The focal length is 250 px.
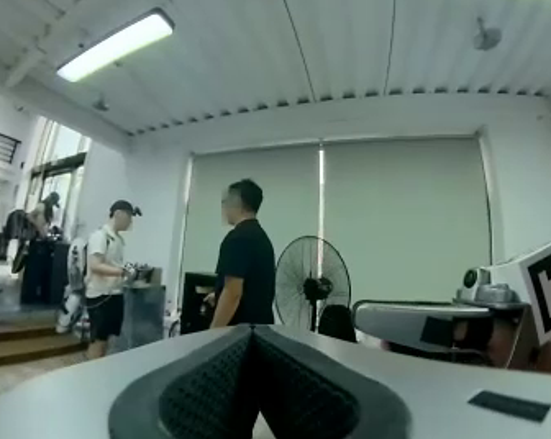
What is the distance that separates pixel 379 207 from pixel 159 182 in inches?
105.38

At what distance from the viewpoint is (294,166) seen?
108.67 inches

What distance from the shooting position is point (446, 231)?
227.0 centimetres

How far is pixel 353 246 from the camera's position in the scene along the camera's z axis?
8.244ft

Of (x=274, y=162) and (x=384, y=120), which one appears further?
(x=274, y=162)

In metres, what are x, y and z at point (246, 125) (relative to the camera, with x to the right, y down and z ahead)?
(-0.326, -1.110, 2.726)

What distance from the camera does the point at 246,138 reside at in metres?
2.71

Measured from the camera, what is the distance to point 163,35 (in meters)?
1.19

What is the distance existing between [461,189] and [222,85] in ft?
8.82

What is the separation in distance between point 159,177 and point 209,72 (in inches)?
62.09

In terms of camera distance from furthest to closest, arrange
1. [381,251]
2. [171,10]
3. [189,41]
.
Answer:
1. [381,251]
2. [189,41]
3. [171,10]

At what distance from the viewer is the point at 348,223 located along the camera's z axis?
8.365 ft

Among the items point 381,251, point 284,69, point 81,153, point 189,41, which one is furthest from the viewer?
point 81,153

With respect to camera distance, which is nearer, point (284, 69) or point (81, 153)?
point (284, 69)

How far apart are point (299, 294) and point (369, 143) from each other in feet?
5.82

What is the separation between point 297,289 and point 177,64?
2210mm

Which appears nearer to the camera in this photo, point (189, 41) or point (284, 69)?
point (189, 41)

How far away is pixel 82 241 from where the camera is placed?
147.8 centimetres

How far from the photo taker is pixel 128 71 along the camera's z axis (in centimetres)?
186.4

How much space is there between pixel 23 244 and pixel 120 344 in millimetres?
1771

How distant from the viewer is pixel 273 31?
1570 mm

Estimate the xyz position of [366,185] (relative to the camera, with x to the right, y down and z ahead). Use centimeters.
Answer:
(96.8, -34.8, 253.2)

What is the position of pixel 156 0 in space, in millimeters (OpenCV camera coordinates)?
(-777, -1496, 1178)
